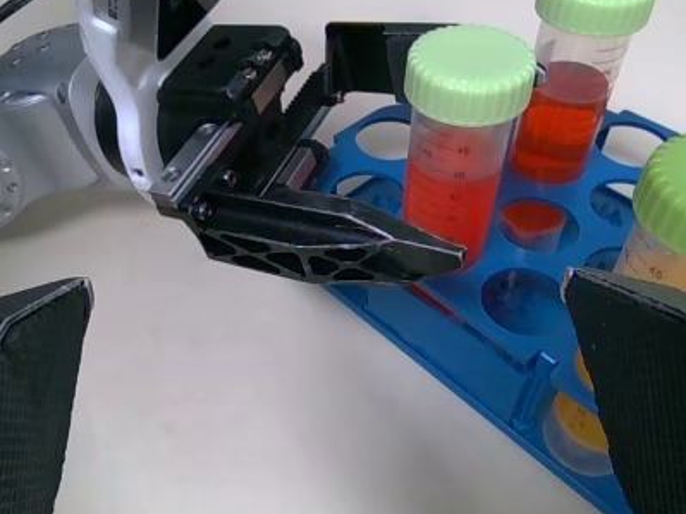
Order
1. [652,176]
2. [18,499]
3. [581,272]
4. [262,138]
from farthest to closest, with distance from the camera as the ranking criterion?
[262,138]
[652,176]
[581,272]
[18,499]

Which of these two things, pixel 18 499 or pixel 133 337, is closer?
pixel 18 499

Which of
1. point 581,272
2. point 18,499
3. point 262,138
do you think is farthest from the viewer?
point 262,138

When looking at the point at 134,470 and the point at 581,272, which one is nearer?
the point at 581,272

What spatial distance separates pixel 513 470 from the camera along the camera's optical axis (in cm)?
24.2

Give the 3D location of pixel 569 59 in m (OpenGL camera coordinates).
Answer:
(0.073, 0.065, -0.231)

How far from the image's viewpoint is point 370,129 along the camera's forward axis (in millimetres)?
334

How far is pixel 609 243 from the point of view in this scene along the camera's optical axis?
24.6cm

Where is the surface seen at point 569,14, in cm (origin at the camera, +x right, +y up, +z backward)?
(6.9, 7.5, -21.8)

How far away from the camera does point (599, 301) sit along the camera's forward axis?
0.10 m

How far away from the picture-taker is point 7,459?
68mm

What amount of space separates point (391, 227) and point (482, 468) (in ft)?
0.34

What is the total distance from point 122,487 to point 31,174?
0.12 metres

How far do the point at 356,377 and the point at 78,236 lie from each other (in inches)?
5.69

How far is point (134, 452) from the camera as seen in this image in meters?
0.24

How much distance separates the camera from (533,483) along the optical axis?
0.782 feet

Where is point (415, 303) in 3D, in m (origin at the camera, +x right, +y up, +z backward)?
(0.026, -0.017, -0.255)

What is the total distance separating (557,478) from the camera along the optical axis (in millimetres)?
239

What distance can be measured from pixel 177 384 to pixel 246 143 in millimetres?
104

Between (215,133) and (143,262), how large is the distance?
0.12 m

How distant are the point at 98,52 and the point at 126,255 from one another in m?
0.13

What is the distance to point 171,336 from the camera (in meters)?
0.27

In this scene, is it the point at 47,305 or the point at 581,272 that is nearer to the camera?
the point at 47,305
